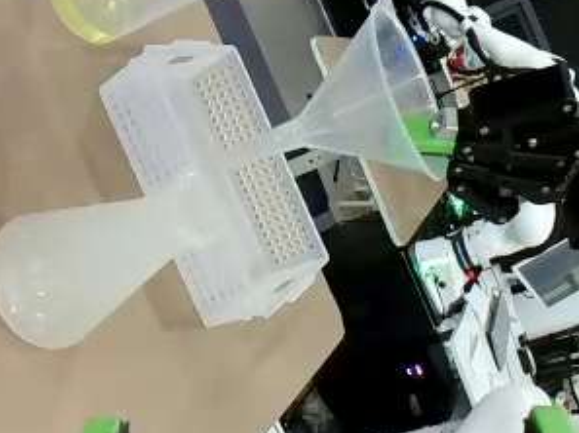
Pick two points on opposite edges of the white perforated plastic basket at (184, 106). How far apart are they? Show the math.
True size ≈ 28.9 cm
Opposite edges: (157, 47), (275, 310)
Apparent size = √((275 - 157)² + (310 - 47)²) = 288 px
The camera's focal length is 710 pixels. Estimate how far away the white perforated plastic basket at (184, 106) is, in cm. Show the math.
Depth = focal length × true size / apparent size = 710 × 28.9 / 288 = 71.2 cm
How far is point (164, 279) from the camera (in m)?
0.670
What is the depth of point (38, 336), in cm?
49.5
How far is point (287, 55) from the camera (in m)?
3.907
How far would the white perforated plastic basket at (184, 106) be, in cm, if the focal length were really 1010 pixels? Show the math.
Depth = focal length × true size / apparent size = 1010 × 28.9 / 288 = 101.4 cm
